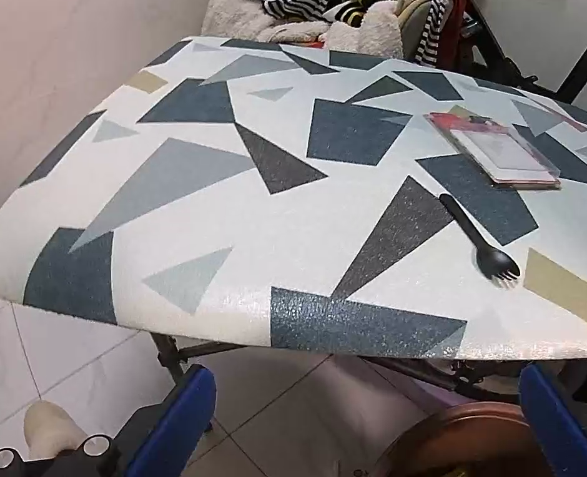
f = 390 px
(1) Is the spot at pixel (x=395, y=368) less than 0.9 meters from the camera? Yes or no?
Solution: Yes
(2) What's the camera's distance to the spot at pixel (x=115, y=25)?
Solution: 0.861 meters
